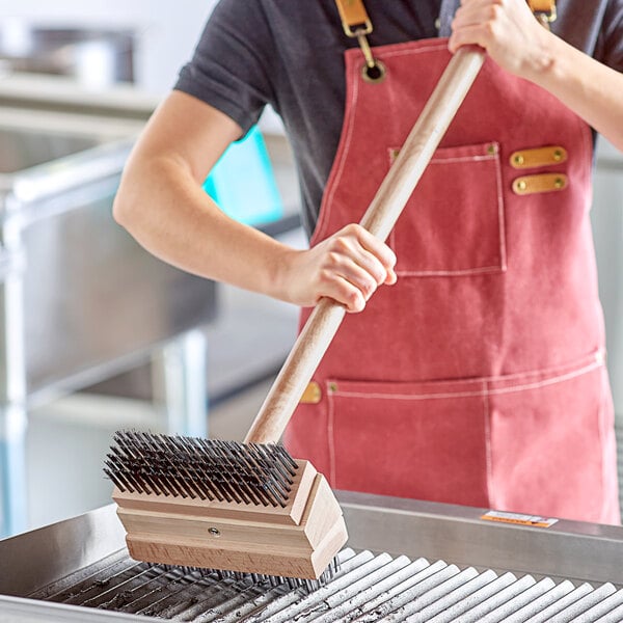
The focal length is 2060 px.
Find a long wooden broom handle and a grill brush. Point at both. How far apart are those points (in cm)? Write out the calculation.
Long wooden broom handle: pixel (379, 228), depth ≈ 226.0 cm
Grill brush: pixel (207, 467), depth ≈ 204.4 cm
Gap in the image plane ≈ 30.4 cm
Depth gap = 226.0 − 204.4 = 21.6 cm
Total distance = √(gap in the image plane² + depth gap²) = √(30.4² + 21.6²) = 37.3 cm
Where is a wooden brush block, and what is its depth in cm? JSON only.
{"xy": [238, 530], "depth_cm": 204.3}
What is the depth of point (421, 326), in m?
2.58
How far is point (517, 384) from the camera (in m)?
2.57
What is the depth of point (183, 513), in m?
2.06
